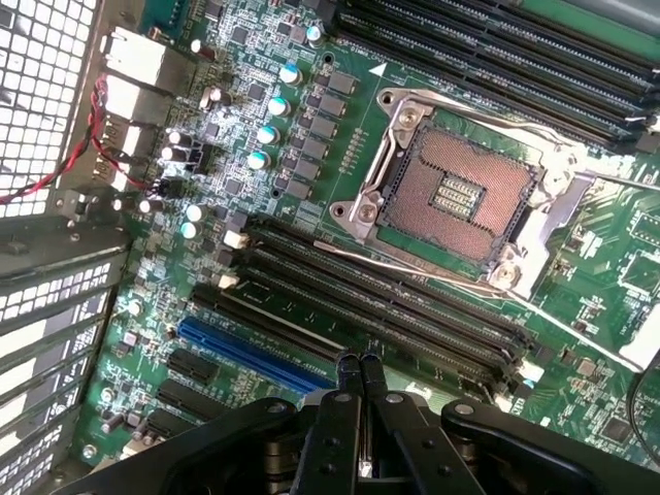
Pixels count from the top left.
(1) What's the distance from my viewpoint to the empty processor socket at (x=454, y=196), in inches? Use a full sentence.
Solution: The range from the camera to the empty processor socket at (x=454, y=196) is 7.3 in.
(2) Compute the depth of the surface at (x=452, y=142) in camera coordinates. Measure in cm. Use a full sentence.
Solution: The camera is separated from the surface at (x=452, y=142) by 18.1 cm.
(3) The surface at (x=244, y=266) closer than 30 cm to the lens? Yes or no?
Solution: yes
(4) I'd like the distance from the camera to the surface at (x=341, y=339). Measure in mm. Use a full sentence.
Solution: The surface at (x=341, y=339) lies at roughly 180 mm from the camera.
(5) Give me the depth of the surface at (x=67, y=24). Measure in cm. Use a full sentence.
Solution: From where the picture was taken, the surface at (x=67, y=24) is about 14.8 cm away.
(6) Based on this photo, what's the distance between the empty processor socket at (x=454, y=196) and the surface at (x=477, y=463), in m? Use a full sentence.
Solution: The empty processor socket at (x=454, y=196) and the surface at (x=477, y=463) sit about 0.119 m from each other.
